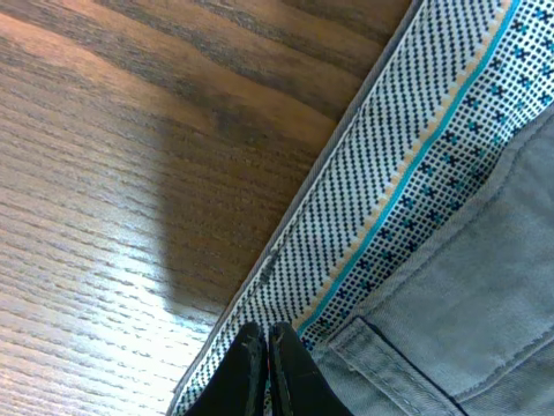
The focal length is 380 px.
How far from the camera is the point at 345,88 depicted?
0.327 feet

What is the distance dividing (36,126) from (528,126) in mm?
134

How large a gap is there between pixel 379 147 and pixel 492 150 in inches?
1.28

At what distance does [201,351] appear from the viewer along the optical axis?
0.381 ft

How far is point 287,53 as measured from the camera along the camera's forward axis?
9.7 centimetres

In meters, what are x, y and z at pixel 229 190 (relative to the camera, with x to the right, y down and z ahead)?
(-0.013, -0.005, 0.105)

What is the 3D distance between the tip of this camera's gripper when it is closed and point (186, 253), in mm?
34

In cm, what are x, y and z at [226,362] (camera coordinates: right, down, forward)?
(-1.0, 2.9, 7.1)

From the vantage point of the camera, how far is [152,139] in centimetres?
10.1

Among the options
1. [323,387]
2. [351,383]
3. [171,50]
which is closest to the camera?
[323,387]

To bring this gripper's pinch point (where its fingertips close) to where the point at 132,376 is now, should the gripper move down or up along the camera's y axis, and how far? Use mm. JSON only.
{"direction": "down", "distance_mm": 20}

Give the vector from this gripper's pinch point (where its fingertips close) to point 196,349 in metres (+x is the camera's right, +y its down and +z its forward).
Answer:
(-0.022, 0.010, 0.021)

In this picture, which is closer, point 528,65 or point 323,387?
point 323,387

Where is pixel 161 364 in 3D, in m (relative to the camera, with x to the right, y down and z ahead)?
(-0.037, 0.049, 0.117)

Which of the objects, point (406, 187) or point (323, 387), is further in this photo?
point (406, 187)

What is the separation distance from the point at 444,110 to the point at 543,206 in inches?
1.70

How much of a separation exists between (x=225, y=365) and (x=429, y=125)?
7.9 cm

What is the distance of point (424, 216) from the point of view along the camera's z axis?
0.109 m

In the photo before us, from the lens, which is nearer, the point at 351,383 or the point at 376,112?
the point at 376,112

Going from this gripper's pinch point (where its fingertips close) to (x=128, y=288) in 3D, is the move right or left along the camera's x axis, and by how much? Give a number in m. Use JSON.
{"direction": "left", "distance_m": 0.041}

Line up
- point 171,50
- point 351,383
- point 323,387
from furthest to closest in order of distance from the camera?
point 351,383 → point 171,50 → point 323,387

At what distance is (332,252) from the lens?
0.109 meters

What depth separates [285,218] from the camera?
10.6 cm

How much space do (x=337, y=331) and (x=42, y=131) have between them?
102 mm

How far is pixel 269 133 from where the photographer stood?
102 millimetres

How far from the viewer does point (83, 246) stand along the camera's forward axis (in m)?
0.107

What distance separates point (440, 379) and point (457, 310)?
25mm
